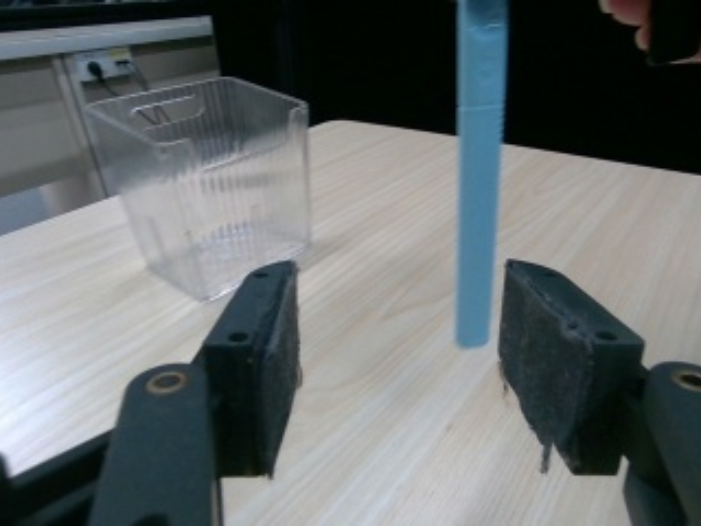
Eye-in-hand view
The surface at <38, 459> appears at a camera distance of two hundred eight millimetres.
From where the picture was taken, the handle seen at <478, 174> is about one hundred thirty-three millimetres away.
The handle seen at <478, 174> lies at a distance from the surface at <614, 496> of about one hundred forty-one millimetres.
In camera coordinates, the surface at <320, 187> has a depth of four hundred sixty-six millimetres.
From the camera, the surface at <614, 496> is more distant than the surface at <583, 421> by one hundred eight millimetres.
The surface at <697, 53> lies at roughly one hundred fifty-three millimetres from the camera.
